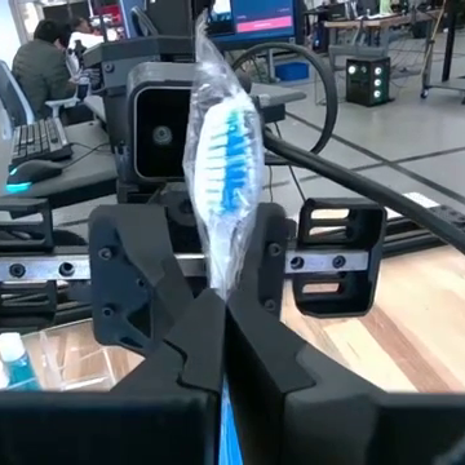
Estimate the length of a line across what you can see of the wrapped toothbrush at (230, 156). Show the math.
Actual span ≈ 2.1 cm
Opposite edges: (184, 154), (264, 159)
Span in the image = √((264 - 184)² + (159 - 154)²) = 80 px
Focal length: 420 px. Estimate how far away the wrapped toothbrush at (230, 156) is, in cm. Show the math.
Depth = focal length × actual span / span in the image = 420 × 2.1 / 80 = 11.0 cm
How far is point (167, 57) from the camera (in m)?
0.24
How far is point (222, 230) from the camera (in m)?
0.11
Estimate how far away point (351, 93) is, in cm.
479.6
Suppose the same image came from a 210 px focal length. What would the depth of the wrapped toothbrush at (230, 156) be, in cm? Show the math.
Depth = focal length × actual span / span in the image = 210 × 2.1 / 80 = 5.5 cm
